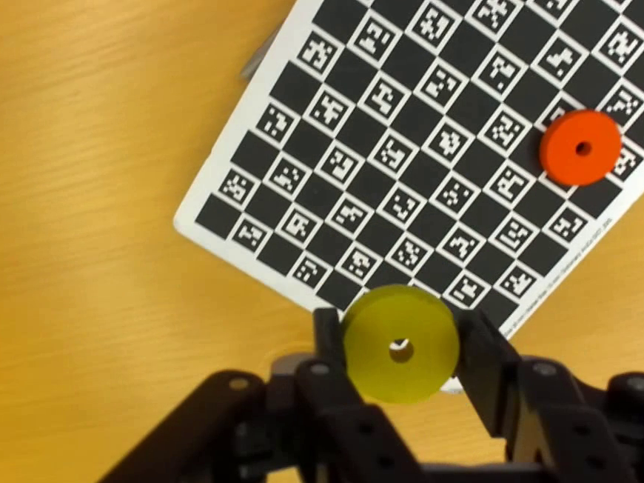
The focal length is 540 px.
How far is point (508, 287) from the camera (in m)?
0.305
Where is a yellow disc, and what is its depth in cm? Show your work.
Location: (402, 315)
Opposite edges: (395, 285), (406, 403)
Apparent size = √((406 - 395)² + (403 - 285)²) = 119 px
Real size ≈ 3.7 cm
Depth = focal length × real size / apparent size = 540 × 3.7 / 119 = 16.8 cm
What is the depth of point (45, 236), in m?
0.338
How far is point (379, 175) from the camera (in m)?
0.286
